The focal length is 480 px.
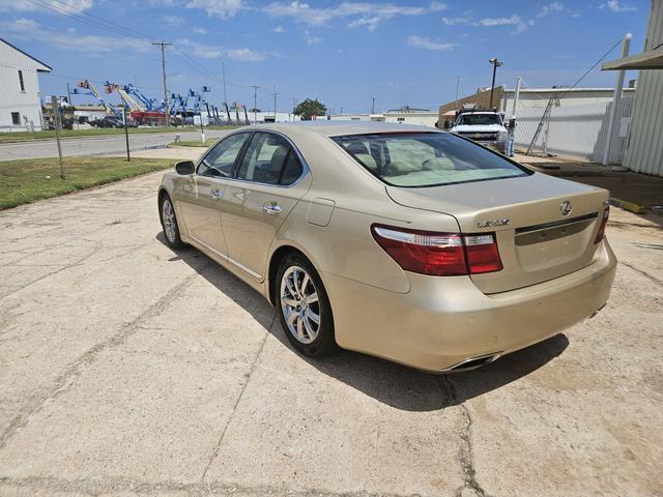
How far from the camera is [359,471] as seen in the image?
7.47 feet

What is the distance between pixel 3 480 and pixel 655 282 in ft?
17.8

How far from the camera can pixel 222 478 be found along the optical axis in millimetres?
2238

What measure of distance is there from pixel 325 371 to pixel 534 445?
1305mm

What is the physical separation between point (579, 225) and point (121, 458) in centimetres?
279

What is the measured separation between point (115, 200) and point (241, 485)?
29.4 ft

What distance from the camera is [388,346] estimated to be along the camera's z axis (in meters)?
2.59

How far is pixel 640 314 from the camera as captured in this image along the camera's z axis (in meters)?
3.97

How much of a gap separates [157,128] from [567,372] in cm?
7268

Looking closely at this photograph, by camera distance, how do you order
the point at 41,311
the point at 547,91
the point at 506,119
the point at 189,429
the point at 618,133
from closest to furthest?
1. the point at 189,429
2. the point at 41,311
3. the point at 618,133
4. the point at 506,119
5. the point at 547,91

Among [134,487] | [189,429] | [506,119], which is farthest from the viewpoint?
[506,119]

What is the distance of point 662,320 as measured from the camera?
3844 mm

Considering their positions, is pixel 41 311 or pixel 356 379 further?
pixel 41 311

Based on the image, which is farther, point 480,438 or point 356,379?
point 356,379

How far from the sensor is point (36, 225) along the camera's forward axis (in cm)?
746

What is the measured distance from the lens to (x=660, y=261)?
5.45 metres

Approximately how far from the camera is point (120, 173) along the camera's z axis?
13.8m

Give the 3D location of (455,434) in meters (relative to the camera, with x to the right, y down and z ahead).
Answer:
(0.66, 0.99, 2.53)

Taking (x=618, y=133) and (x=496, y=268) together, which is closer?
(x=496, y=268)

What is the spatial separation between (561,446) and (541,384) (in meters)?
0.59

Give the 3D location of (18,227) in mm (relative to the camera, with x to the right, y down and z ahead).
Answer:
(-4815, -326, 7316)

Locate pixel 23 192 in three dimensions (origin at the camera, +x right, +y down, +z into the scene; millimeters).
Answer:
(-6645, -1217, 10266)

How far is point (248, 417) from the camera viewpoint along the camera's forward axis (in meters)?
2.68
